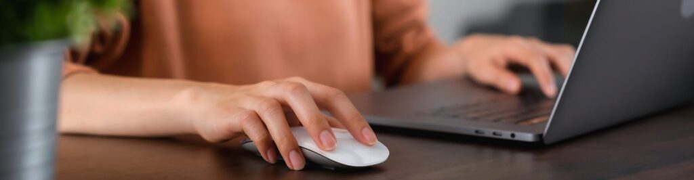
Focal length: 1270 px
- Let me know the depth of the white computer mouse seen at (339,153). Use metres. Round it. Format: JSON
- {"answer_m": 0.89}
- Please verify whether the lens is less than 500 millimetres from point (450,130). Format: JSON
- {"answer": false}
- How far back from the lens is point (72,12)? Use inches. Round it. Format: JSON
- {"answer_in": 26}
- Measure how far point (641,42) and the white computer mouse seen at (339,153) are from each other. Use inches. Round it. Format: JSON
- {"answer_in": 10}
